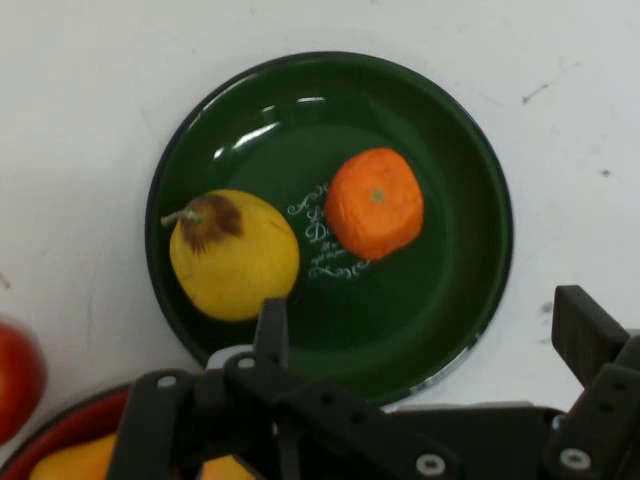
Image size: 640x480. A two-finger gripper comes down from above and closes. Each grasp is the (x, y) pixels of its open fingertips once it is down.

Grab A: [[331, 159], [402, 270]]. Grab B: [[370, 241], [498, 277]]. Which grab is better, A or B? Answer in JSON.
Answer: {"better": "A", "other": "finger_hits_object"}

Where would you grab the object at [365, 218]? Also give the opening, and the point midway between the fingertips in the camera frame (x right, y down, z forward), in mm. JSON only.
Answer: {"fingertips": [[311, 194], [436, 227]], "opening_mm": 82, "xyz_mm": [34, -18, 384]}

